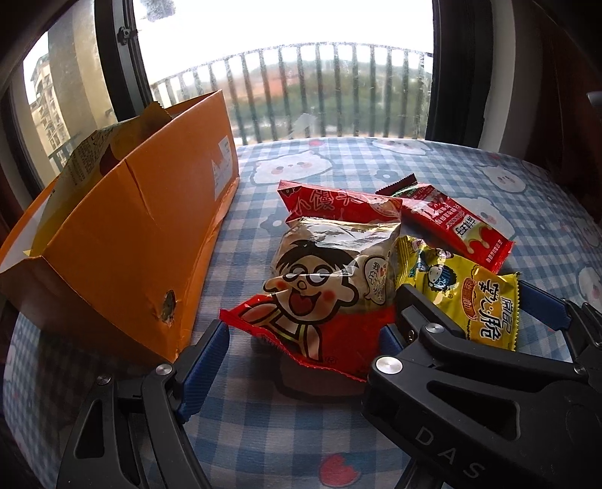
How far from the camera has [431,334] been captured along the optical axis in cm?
6.7

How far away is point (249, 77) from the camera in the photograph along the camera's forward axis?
124.8cm

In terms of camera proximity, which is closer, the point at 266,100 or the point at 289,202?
the point at 289,202

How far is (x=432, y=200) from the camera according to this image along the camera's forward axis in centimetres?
18.0

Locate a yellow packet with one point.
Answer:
(90,157)

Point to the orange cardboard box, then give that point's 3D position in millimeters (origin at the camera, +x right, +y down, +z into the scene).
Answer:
[124, 241], at (-74, -9, 74)

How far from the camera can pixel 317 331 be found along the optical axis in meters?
0.108

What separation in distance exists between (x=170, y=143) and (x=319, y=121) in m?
1.714

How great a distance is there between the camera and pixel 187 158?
123mm

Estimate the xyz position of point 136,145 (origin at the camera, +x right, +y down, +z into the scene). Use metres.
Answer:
(-0.091, -0.063, 0.089)

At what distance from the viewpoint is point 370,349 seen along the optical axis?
0.103m

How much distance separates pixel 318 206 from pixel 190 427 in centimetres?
16.3

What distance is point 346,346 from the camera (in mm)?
104

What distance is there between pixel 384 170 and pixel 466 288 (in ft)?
0.589

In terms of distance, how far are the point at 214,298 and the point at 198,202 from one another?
0.225ft

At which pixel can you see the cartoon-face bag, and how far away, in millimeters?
(323,278), 114 millimeters

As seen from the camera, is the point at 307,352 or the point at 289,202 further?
the point at 289,202

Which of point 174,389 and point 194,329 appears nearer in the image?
point 174,389

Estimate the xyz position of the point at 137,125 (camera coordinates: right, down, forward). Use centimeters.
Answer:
(-8.7, -7.2, 8.2)

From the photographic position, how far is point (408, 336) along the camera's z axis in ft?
0.266

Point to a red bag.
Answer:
(331, 199)
